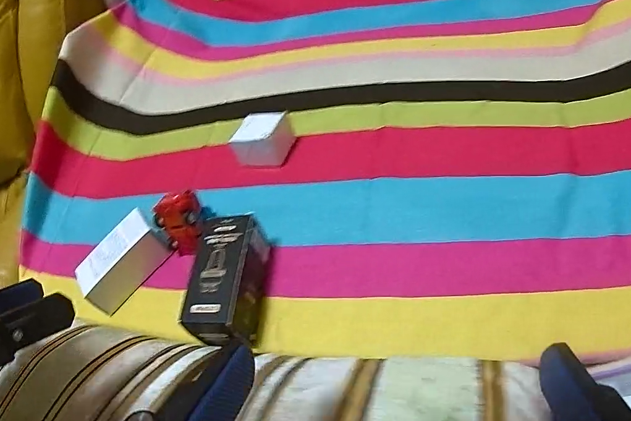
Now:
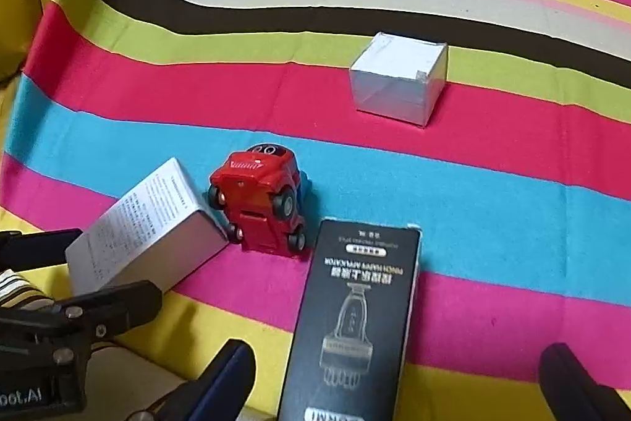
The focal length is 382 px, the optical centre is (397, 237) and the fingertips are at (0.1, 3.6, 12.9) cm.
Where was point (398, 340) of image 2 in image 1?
[237, 265]
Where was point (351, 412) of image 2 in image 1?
[214, 302]
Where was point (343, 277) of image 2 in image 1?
[213, 243]
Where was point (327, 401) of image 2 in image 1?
[202, 299]
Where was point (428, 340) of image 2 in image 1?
[274, 283]
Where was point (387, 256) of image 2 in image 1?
[235, 228]
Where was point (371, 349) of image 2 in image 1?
[224, 271]
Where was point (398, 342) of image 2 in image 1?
[237, 266]
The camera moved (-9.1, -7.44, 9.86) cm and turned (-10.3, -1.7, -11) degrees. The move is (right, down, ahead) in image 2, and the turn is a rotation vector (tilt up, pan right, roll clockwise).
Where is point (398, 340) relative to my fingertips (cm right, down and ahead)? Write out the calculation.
In image 1: (237, 265)
Lens distortion: small
Corrected for the turn = (237, 265) rotated by (10.3, 1.7, 11) degrees = (253, 167)
Parallax in y = 167 - 340 = -173 px
Pixels from centre = 167 - 237 = -70 px
Depth = (focal length * move down - pixels from centre * move ahead) / parallax = (382 * (-7.44) - (-70) * 9.86) / (-173) = (-2842.08 - (-690.2)) / (-173) = -2151.88 / (-173) = 12.4 cm
Right of the camera: about 0.0 cm
Down from the camera: about 3.5 cm
From the fingertips = (right, down, depth) - fingertips = (0.0, 3.5, 12.4) - (0.1, 3.6, 12.9) = (-0.1, -0.1, -0.5) cm
Is that point where the fingertips would close? yes
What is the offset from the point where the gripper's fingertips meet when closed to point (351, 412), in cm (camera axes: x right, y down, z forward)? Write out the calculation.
In image 1: (214, 302)
Lens distortion: large, but it has little effect on this depth
Corrected for the turn = (214, 302) rotated by (10.3, 1.7, 11) degrees = (226, 199)
Parallax in y = 199 - 412 = -213 px
Pixels from centre = 199 - 237 = -38 px
Depth = (focal length * move down - pixels from centre * move ahead) / parallax = (382 * (-7.44) - (-38) * 9.86) / (-213) = (-2842.08 - (-374.68)) / (-213) = -2467.4 / (-213) = 11.6 cm
Right of the camera: about -1.5 cm
Down from the camera: about 5.9 cm
From the fingertips = (right, down, depth) - fingertips = (-1.5, 5.9, 11.6) - (0.1, 3.6, 12.9) = (-1.6, 2.3, -1.3) cm
Is that point where the fingertips would close? maybe
